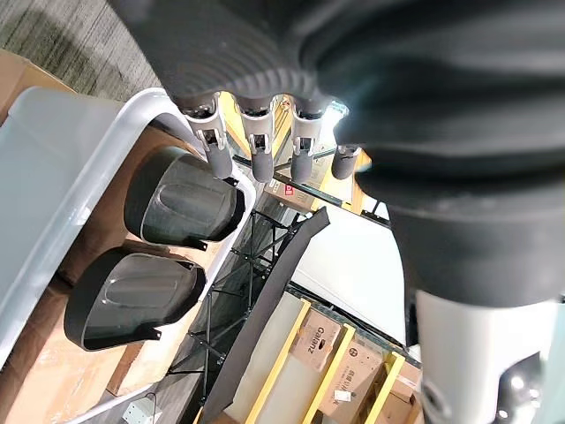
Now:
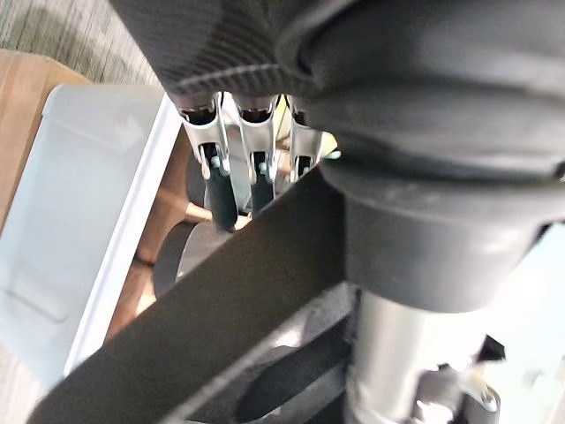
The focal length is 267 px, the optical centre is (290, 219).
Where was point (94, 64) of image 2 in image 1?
[88, 71]
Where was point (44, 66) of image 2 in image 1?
[19, 67]
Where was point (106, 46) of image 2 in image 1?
[104, 56]
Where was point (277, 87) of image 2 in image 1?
on the gripper
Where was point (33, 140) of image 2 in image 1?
out of view
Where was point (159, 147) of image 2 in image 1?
[99, 165]
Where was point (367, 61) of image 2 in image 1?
on the gripper
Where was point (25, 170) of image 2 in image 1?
out of view
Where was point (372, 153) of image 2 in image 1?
on the gripper
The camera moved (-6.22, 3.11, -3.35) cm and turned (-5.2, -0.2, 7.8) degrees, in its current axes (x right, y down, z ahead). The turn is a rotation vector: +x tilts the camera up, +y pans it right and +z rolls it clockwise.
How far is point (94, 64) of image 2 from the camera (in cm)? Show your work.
Same point in image 1: (88, 71)
Lens distortion: small
With the camera's turn undone = (88, 71) rotated by (5.2, 0.2, -7.8) degrees = (58, 69)
Parallax in x = 58 - 94 = -36 px
Pixels from centre = 58 - 290 = -232 px
Depth = (focal length · move right - pixels from centre · move ahead) / parallax = (267 · (-6.22) - (-232) · (-3.35)) / (-36) = (-1660.74 - 777.2) / (-36) = -2437.94 / (-36) = 67.7 cm
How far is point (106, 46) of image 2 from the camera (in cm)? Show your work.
Same point in image 1: (104, 56)
Lens distortion: small
With the camera's turn undone = (104, 56) rotated by (5.2, 0.2, -7.8) degrees = (71, 50)
Parallax in x = 71 - 106 = -35 px
Pixels from centre = 71 - 290 = -219 px
Depth = (focal length · move right - pixels from centre · move ahead) / parallax = (267 · (-6.22) - (-219) · (-3.35)) / (-35) = (-1660.74 - 733.65) / (-35) = -2394.39 / (-35) = 68.4 cm
